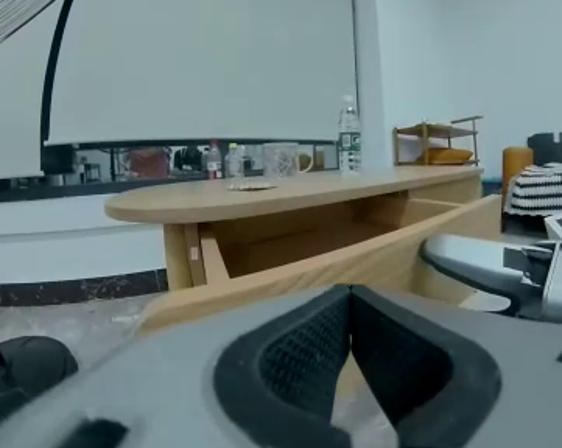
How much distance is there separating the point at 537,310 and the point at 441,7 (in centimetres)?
276.3

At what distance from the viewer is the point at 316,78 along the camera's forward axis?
1261 millimetres

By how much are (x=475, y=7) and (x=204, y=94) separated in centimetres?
243.4

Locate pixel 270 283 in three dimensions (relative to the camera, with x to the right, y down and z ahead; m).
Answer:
(-0.006, 0.031, 0.125)

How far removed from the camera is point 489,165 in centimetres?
144.7

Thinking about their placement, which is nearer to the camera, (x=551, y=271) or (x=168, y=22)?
(x=551, y=271)

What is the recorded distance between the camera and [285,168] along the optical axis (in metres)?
0.566

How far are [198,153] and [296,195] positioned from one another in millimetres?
1148

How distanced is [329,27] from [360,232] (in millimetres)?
1523

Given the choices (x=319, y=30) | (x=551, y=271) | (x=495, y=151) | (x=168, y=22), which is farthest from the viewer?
(x=495, y=151)

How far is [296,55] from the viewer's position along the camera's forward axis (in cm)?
117.8

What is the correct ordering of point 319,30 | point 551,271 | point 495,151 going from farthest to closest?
point 495,151 → point 319,30 → point 551,271

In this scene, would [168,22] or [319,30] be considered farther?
[319,30]

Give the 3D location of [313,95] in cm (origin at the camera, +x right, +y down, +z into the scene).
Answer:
(16.8, -77.2, 128.0)

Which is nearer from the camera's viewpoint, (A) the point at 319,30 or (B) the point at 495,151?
(A) the point at 319,30

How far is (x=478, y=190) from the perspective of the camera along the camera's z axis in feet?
1.776

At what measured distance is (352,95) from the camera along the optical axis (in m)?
1.386

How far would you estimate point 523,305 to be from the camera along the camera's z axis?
112mm

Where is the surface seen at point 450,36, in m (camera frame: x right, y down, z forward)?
(1.515, -1.751, 1.362)

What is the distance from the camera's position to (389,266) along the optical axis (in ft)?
0.533

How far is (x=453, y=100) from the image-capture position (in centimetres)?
153.1

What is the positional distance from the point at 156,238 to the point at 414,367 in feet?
3.491

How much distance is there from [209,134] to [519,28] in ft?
8.172
